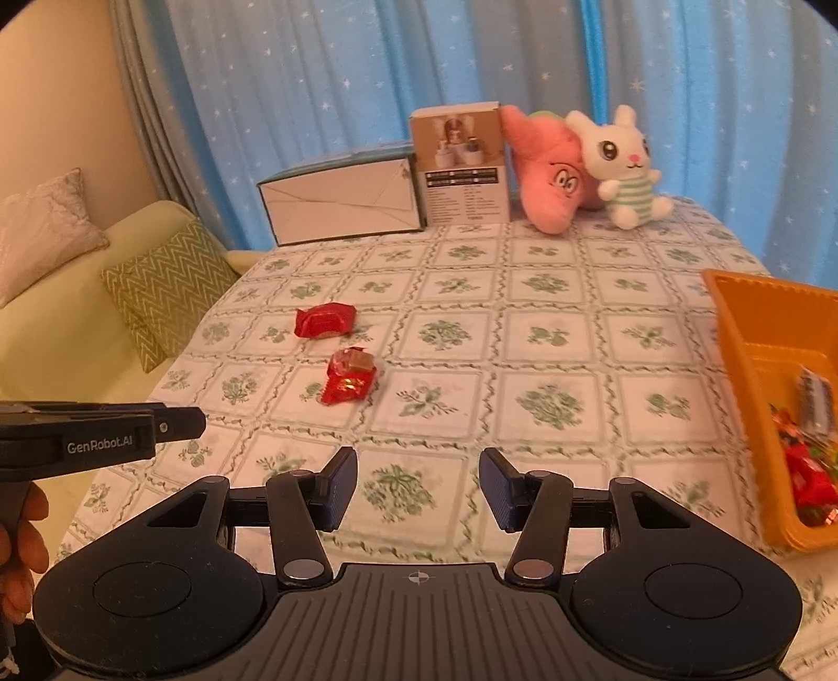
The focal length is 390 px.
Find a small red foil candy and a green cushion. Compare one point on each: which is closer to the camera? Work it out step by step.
Small red foil candy: at (327, 320), depth ≈ 40.9 cm
Green cushion: at (164, 292), depth ≈ 103.0 cm
Comparison: 40.9 < 103.0
Closer: small red foil candy
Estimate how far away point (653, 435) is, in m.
0.254
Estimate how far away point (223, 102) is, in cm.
95.8
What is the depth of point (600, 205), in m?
0.566
